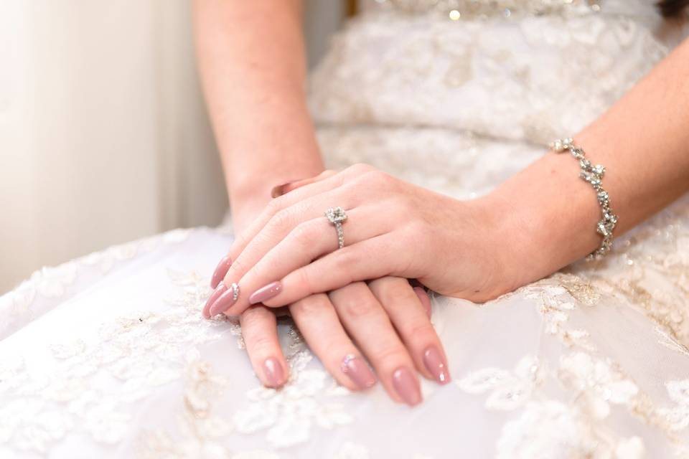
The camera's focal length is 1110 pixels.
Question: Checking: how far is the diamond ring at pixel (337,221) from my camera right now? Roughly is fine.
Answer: ~548 mm.

